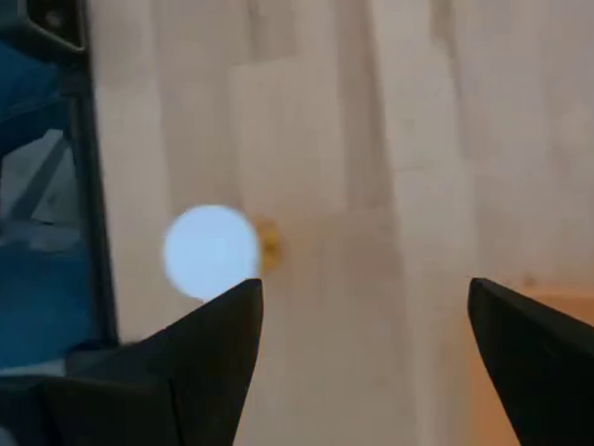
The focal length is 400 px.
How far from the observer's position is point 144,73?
0.268 metres

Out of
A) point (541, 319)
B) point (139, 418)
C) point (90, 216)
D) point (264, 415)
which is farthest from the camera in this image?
point (90, 216)

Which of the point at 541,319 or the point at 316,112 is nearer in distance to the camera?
the point at 541,319

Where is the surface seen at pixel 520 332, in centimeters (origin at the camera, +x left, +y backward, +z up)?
(-4.6, -7.9, -2.3)

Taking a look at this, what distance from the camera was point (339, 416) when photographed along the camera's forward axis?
243 millimetres

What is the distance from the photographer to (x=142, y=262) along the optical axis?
0.267 m

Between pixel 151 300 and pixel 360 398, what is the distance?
0.146 metres

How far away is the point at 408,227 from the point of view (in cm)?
23.6

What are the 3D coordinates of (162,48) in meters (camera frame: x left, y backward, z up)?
(0.086, -0.265, 0.113)

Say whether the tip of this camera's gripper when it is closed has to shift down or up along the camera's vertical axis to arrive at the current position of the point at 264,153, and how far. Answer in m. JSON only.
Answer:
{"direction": "up", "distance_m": 0.062}

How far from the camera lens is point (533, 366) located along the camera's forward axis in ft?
0.245

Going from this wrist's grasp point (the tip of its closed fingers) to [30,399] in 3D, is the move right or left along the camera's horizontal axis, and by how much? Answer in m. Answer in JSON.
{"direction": "left", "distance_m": 0.042}

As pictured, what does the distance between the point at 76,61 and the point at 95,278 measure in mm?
140

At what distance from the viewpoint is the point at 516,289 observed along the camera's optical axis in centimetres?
22.5

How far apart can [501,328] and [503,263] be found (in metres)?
0.160

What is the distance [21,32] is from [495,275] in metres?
0.299

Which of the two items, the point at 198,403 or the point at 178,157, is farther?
the point at 178,157

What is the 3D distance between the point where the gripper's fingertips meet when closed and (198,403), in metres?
0.054

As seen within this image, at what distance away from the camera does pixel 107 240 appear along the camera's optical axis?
0.272 metres

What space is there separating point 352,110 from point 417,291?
0.117m

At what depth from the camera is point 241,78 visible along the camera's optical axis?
0.256 meters

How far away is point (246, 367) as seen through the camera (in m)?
0.093

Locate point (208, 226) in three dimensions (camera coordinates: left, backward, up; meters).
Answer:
(0.041, -0.190, -0.001)

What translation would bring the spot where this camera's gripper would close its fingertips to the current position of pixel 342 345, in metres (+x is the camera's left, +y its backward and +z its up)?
(-0.009, -0.135, -0.056)

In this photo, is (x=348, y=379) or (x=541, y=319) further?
(x=348, y=379)

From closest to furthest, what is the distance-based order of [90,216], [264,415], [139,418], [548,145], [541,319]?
[139,418] < [541,319] < [548,145] < [264,415] < [90,216]

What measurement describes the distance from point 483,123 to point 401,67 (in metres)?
0.059
